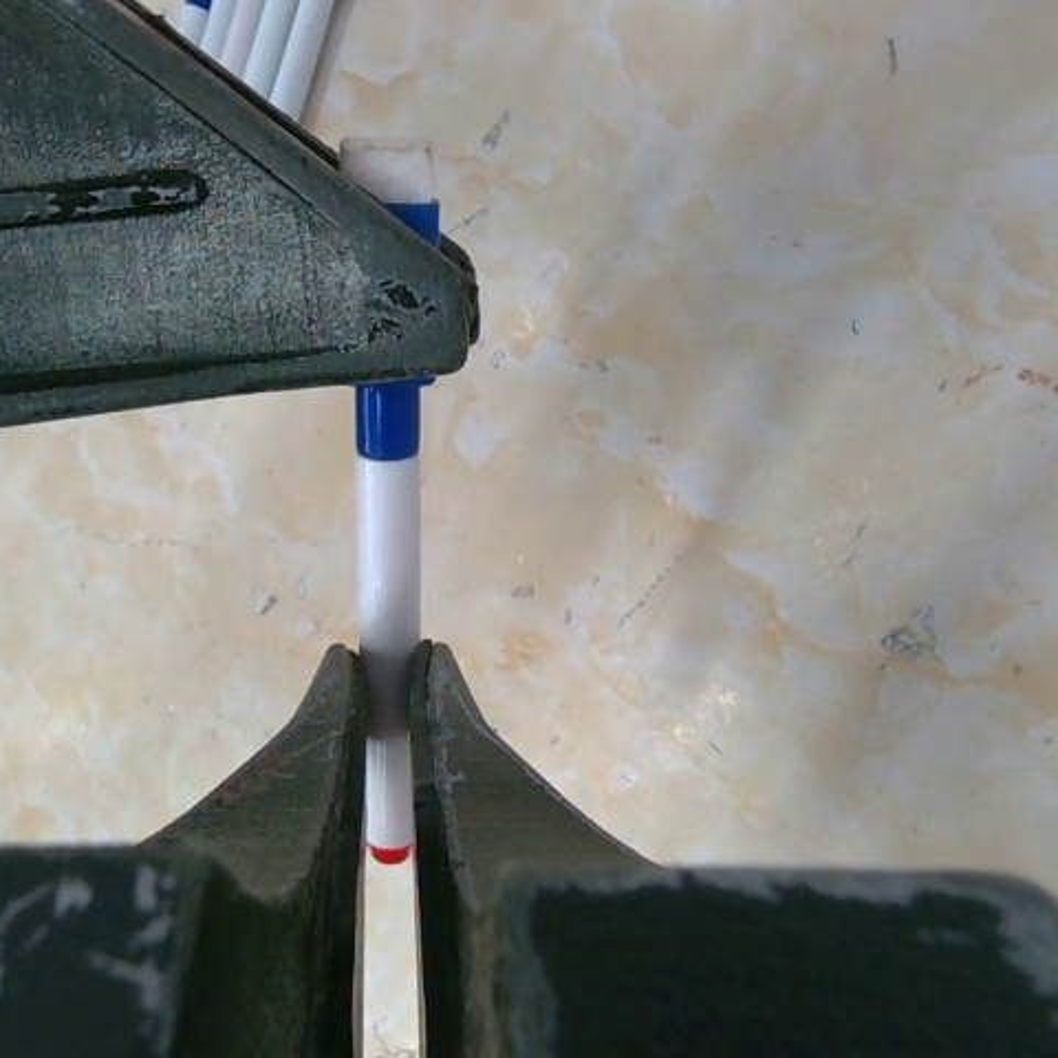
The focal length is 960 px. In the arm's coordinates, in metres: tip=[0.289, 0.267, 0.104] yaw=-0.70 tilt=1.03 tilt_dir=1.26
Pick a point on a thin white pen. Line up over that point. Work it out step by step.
Thin white pen: pixel (386, 554)
Going straight down, the gripper lands at: (607, 638)
Offset right in the image ≈ 0.008 m (measured in the arm's xy plane; from this camera angle, the point appears left of the landing spot)
Offset up in the image ≈ 0.017 m
Image right, in the arm's axes = (cos(yaw), sin(yaw)) = (cos(-0.70), sin(-0.70)) = (0.765, -0.644)
Image up, in the arm's axes = (-sin(yaw), cos(yaw)) = (0.644, 0.765)
Move = offset right × image right + offset up × image up = 0.008 × (0.765, -0.644) + 0.017 × (0.644, 0.765) = (0.017, 0.008) m
Target = tip + move = (0.289, 0.267) + (0.017, 0.008) = (0.306, 0.275) m
Length of the move = √(0.017² + 0.008²) = 0.019 m
Already lined up (within 0.02 m)? 0.019 < 0.02, so yes
